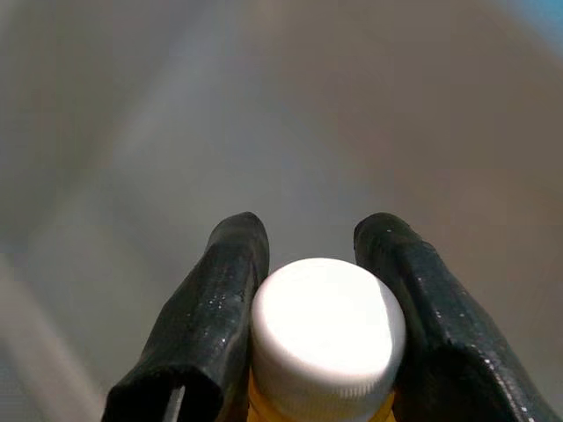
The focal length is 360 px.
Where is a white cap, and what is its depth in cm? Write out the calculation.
Pixel: (326, 339)
Endpoints: (252, 338), (404, 344)
Size in the image = √((404 - 252)² + (344 - 338)²) = 152 px
Physical size ≈ 2.6 cm
Depth = focal length · physical size / size in the image = 360 · 2.6 / 152 = 6.2 cm
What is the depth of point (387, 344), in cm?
6.1
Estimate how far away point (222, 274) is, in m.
0.065
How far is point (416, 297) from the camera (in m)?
0.062
